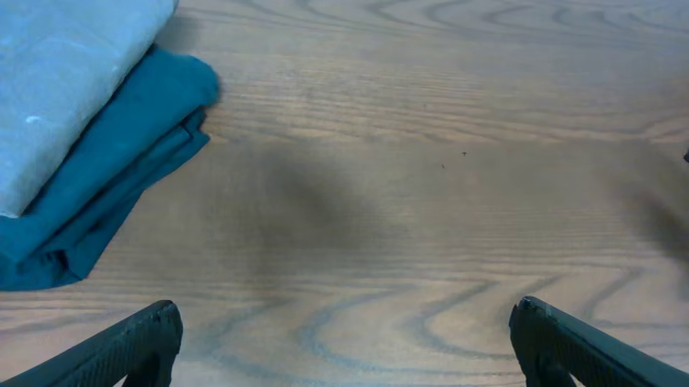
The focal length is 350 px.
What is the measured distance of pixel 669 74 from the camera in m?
0.582

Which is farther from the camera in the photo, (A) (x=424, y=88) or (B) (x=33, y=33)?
(A) (x=424, y=88)

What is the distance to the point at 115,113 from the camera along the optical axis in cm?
32.4

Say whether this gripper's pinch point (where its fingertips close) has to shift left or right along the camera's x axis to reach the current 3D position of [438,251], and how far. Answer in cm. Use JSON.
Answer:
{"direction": "right", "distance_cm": 10.2}

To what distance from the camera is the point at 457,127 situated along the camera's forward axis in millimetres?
463

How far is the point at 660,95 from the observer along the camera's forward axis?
0.557m

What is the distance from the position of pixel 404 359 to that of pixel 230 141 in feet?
0.980

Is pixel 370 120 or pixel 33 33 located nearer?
pixel 33 33

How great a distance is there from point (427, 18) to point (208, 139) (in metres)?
0.389

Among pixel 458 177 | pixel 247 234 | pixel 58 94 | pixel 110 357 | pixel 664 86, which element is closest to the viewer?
pixel 110 357

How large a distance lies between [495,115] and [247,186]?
1.135 feet

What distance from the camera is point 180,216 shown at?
359 millimetres

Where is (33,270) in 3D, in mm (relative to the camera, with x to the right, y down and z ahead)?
(-267, 65, 296)

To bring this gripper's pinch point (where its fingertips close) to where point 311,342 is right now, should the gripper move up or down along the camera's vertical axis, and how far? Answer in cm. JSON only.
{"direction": "down", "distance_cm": 10.5}

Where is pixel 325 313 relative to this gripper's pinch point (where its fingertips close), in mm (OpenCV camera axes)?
(-20, 82, 244)

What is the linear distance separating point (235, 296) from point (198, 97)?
8.40 inches

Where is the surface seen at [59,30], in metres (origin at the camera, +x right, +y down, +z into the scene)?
(-0.250, -0.143, 0.301)

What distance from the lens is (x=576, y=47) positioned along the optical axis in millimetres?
575

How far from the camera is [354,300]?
1.143ft

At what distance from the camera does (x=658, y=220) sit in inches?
17.62

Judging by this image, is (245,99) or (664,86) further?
(664,86)

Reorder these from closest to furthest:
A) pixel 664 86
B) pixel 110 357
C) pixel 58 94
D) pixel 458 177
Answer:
pixel 110 357 → pixel 58 94 → pixel 458 177 → pixel 664 86

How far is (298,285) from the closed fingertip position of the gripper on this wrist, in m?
0.262

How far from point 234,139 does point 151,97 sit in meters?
0.094

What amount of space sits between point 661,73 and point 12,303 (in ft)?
3.002

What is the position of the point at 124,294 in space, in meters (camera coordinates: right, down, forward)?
(-0.205, 0.092, 0.320)

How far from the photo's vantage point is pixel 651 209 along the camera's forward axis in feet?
1.492
